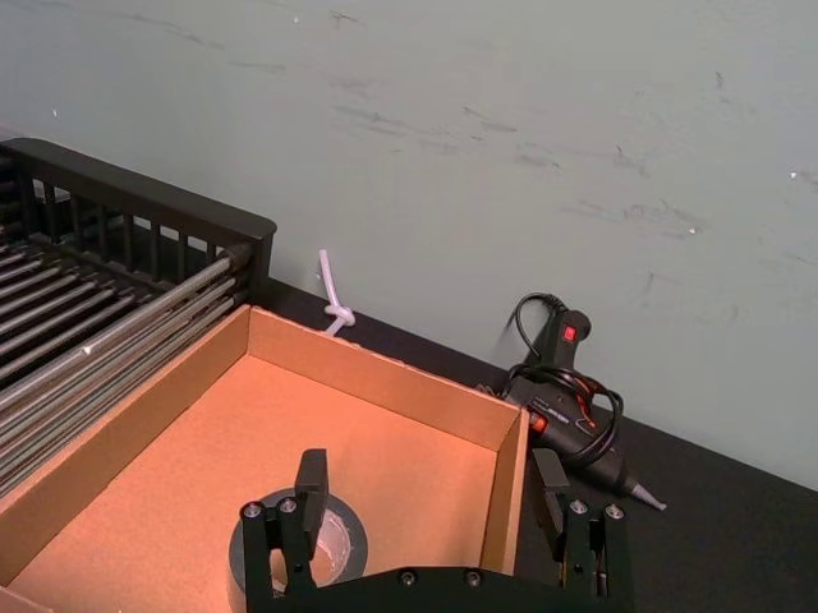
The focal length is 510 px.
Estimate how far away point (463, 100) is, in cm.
34.4
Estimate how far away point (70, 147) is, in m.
0.474
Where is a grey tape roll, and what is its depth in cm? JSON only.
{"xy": [355, 562], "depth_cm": 21.4}
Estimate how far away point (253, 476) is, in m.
0.271
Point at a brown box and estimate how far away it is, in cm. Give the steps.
Location: (123, 522)
Opposite edges: (50, 459), (523, 459)
Size in pixels = 523 − 50 = 473 px
True size ≈ 22.4 cm
Depth = focal length × true size ÷ size in pixels = 510 × 22.4 ÷ 473 = 24.2 cm
